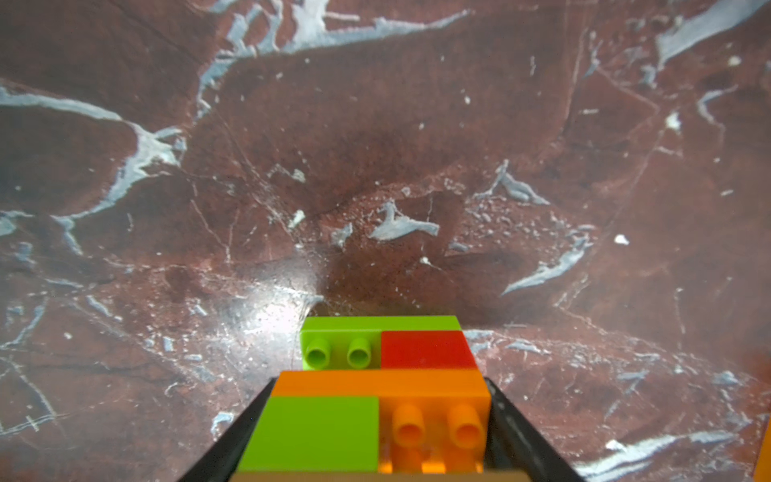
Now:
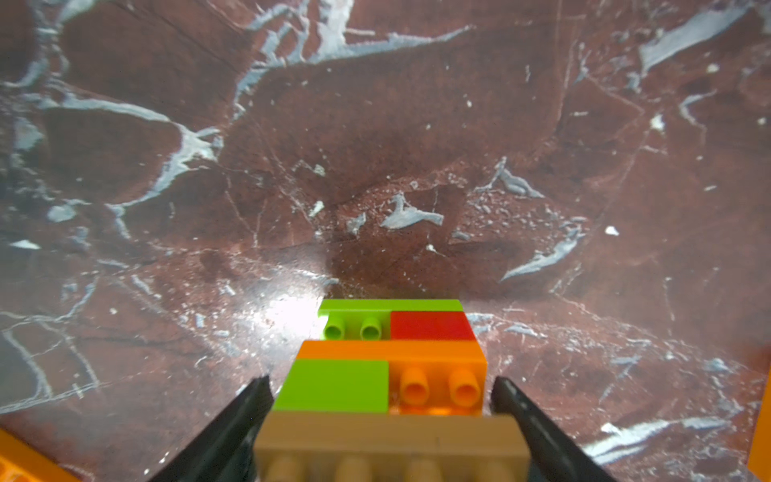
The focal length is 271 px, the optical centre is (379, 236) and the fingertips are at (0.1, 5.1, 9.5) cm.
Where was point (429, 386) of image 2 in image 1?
[425, 426]
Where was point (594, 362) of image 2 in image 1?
[599, 378]
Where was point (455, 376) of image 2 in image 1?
[455, 414]
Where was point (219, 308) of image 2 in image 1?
[189, 330]
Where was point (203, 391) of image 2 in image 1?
[176, 420]
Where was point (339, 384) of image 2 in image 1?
[321, 435]
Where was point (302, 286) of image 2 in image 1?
[282, 304]
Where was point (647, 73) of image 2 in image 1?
[663, 66]
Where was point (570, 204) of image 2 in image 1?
[577, 211]
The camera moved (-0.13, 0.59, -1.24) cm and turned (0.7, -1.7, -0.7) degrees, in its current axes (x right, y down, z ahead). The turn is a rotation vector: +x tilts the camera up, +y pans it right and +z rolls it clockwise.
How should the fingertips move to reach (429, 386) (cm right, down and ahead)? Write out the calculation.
In image 1: (425, 426)
Lens distortion: small
Without the rotation = (425, 426) rotated by (-0.7, 1.7, 0.7) degrees = (431, 433)
Disparity in y = 433 - 386 = 47 px
Pixels from centre = 433 - 236 = 197 px
Depth = (focal length * move down - pixels from centre * move ahead) / disparity = (271 * 0.59 - 197 * (-1.24)) / 47 = (159.89 - (-244.28)) / 47 = 404.17 / 47 = 8.6 cm
Right of the camera ~ 1.6 cm
Down from the camera ~ 4.4 cm
From the fingertips = (right, down, depth) - fingertips = (1.6, 4.4, 8.6) - (0.1, 5.1, 9.5) = (1.5, -0.7, -0.9) cm
Between the fingers? yes
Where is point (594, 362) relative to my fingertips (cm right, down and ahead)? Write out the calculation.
In image 1: (599, 378)
Lens distortion: small
Without the rotation = (599, 378) rotated by (-0.7, 1.7, 0.7) degrees = (612, 389)
Disparity in y = 389 - 362 = 27 px
Pixels from centre = 389 - 236 = 153 px
Depth = (focal length * move down - pixels from centre * move ahead) / disparity = (271 * 0.59 - 153 * (-1.24)) / 27 = (159.89 - (-189.72)) / 27 = 349.61 / 27 = 12.9 cm
Right of the camera ~ 10.2 cm
Down from the camera ~ 5.6 cm
From the fingertips = (right, down, depth) - fingertips = (10.2, 5.6, 12.9) - (0.1, 5.1, 9.5) = (10.1, 0.5, 3.4) cm
Between the fingers? no
